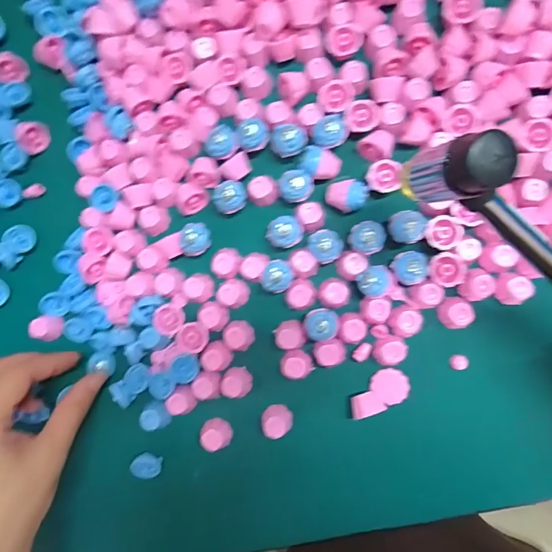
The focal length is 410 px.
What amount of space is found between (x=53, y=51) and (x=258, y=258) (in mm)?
208

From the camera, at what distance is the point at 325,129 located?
0.257m

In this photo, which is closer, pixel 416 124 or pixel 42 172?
pixel 416 124

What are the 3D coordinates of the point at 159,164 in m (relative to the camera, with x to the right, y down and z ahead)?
(-0.079, -0.076, 0.278)

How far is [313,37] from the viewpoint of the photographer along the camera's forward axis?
268mm

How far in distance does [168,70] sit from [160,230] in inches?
4.30

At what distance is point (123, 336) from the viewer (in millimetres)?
273

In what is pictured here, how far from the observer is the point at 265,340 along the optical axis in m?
0.279

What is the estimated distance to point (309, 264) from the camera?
0.868 feet

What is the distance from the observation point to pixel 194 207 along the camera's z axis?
283 mm

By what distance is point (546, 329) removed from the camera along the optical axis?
0.253 m

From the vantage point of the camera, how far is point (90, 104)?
0.941 feet

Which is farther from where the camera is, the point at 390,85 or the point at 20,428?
the point at 390,85

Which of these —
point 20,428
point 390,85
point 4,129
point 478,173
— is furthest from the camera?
point 4,129

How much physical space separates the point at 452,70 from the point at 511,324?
16.4cm

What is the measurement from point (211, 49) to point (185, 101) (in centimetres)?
3.8

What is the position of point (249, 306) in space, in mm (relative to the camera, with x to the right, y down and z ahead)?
(-18, 21, 282)

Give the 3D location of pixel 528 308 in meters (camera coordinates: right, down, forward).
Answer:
(0.159, 0.021, 0.257)

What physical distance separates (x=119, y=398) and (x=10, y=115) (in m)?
0.221

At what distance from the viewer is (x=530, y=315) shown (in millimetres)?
257

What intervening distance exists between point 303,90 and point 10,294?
25.8cm

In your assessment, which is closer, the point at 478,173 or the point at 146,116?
the point at 478,173

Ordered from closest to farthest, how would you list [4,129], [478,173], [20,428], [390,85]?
[478,173] < [20,428] < [390,85] < [4,129]
